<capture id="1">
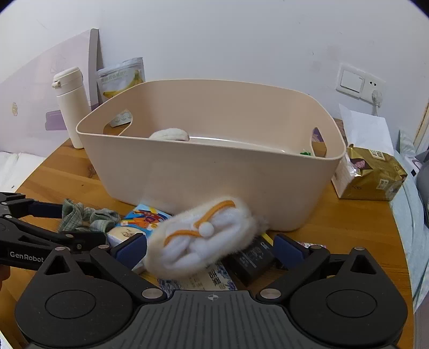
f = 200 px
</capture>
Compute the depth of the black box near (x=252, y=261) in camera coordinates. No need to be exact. 17 centimeters
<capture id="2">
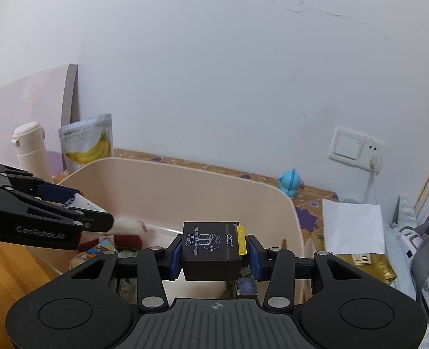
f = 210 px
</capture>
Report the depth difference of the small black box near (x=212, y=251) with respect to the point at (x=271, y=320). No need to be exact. 7 centimeters
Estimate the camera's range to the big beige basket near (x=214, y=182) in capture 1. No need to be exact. 17 centimeters
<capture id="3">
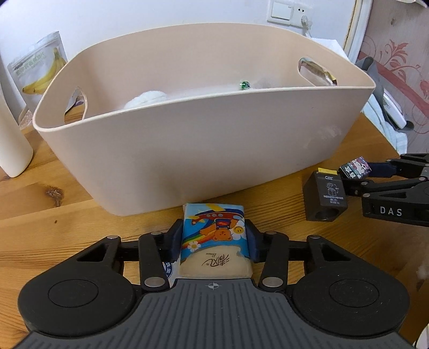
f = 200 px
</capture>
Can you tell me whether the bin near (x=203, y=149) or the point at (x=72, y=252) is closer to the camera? the bin near (x=203, y=149)
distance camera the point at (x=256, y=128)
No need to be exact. 11 centimeters
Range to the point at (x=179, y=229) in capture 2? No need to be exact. 34 centimeters
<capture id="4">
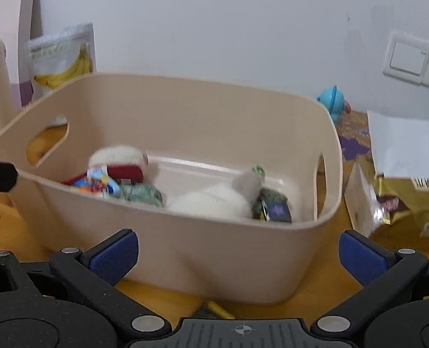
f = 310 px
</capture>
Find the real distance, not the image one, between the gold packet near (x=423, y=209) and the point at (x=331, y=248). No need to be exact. 10 centimeters
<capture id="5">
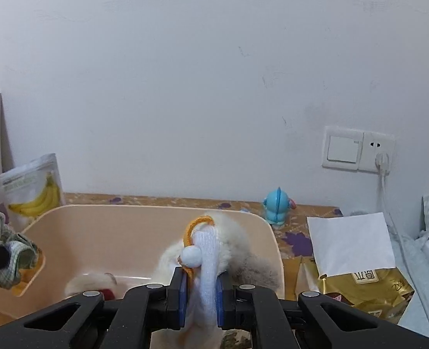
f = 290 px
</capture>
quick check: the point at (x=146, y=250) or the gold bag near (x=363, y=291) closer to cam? the gold bag near (x=363, y=291)
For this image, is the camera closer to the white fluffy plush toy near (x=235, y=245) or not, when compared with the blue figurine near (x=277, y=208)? yes
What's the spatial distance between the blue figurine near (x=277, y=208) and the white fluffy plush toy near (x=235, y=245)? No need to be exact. 40 centimeters
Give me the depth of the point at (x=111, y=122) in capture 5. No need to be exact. 60 centimeters
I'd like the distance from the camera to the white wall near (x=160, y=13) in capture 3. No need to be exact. 36 centimeters
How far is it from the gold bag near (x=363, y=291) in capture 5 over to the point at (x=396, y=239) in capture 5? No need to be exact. 24 centimeters
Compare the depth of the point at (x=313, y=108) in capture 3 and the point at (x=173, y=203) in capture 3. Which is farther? the point at (x=173, y=203) in capture 3
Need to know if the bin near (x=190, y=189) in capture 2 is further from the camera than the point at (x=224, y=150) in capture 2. no
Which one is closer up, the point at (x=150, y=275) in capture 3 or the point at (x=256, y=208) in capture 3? the point at (x=150, y=275) in capture 3
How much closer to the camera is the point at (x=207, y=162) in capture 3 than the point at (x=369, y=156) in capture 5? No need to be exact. 44 centimeters
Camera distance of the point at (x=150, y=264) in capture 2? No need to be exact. 8 centimeters
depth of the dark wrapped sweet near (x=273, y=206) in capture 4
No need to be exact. 28 centimeters
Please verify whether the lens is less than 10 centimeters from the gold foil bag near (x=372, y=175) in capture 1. no
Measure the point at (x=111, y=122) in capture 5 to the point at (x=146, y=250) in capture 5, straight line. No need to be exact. 34 centimeters
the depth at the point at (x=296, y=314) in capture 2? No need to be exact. 5 centimeters
